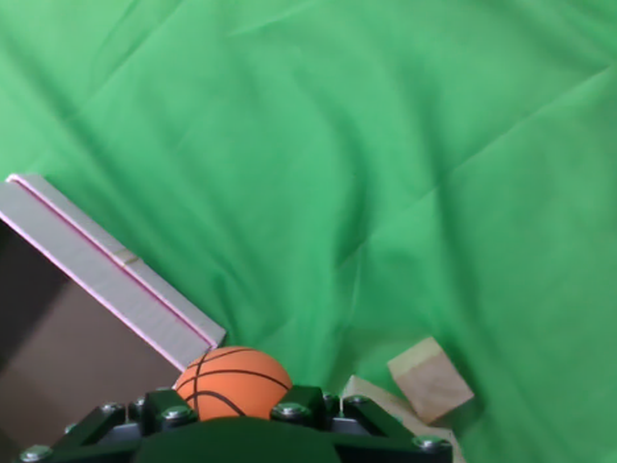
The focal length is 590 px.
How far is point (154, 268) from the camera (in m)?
0.362
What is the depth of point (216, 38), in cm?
34.9
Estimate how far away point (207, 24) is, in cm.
34.9
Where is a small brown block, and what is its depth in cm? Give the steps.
Pixel: (434, 388)
Endpoints: (406, 395), (452, 365)
Size in pixels = √((452 - 406)² + (395 - 365)²) = 55 px
True size ≈ 3.0 cm
Depth = focal length · true size / size in pixels = 590 · 3.0 / 55 = 32.2 cm
